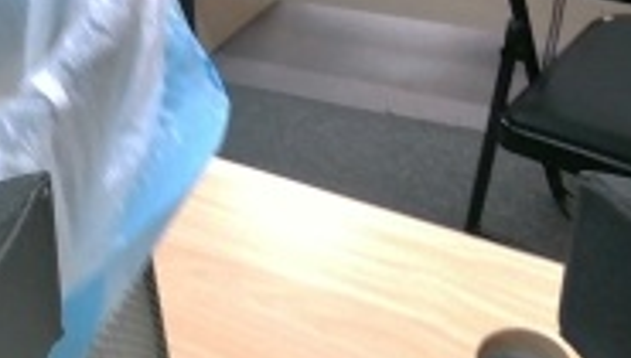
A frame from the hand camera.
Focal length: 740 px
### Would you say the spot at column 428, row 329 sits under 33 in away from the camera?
yes

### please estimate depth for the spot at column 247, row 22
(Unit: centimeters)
238.0 cm

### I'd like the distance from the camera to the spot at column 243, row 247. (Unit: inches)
20.1 in

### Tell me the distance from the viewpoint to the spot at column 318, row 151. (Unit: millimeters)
1780 mm

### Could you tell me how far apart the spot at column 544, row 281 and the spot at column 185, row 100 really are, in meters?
0.326 m

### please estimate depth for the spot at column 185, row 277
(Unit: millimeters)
487 mm

